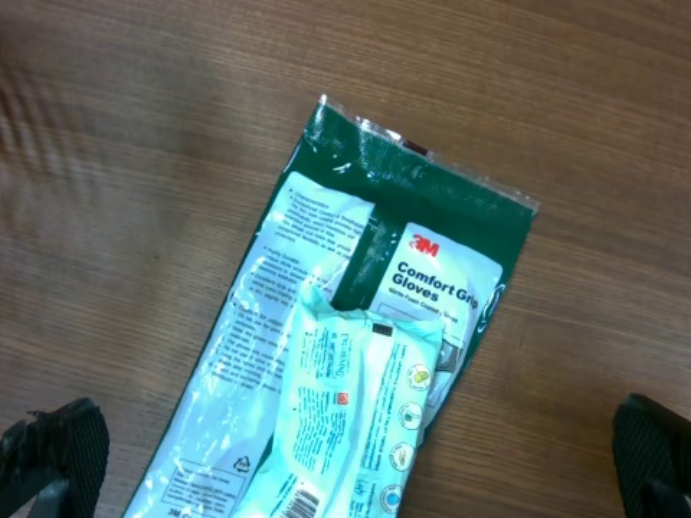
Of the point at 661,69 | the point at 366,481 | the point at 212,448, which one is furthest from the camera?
the point at 661,69

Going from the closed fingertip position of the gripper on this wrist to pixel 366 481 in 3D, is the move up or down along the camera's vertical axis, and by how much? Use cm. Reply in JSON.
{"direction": "down", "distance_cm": 7.0}

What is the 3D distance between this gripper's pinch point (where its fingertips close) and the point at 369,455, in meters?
0.139

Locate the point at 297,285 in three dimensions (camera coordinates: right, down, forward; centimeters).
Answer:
(-2.5, 1.4, 25.4)

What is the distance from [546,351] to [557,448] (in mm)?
55

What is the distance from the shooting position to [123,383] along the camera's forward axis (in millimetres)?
257

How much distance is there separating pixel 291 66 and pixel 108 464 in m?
0.245

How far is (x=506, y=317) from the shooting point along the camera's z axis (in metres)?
0.265

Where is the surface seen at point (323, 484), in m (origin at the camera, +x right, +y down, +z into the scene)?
(-0.010, 0.105, 0.218)

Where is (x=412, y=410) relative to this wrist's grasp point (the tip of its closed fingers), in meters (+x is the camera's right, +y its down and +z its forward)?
(0.028, 0.040, 0.131)

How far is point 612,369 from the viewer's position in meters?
0.263

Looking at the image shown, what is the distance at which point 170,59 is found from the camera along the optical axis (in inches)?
10.94

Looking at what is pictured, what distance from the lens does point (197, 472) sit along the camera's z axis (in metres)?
0.238

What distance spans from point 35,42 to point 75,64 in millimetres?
26

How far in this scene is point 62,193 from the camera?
0.268 meters

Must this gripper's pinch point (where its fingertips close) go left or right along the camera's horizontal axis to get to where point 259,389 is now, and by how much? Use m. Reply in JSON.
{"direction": "left", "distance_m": 0.049}

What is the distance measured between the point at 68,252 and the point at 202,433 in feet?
0.406

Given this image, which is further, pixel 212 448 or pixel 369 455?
pixel 212 448

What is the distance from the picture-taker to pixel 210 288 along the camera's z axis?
264 mm

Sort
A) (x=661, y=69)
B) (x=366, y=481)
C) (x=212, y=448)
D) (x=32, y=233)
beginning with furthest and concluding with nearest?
(x=661, y=69) > (x=32, y=233) > (x=212, y=448) > (x=366, y=481)

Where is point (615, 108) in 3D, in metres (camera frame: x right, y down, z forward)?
(0.169, -0.094, 0.281)

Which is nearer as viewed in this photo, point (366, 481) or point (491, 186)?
point (366, 481)

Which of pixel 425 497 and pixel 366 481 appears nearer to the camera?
pixel 366 481

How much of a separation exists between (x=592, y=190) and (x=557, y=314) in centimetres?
7.9

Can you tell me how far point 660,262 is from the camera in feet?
0.890

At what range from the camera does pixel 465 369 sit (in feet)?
0.859

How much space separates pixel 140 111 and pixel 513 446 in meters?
0.286
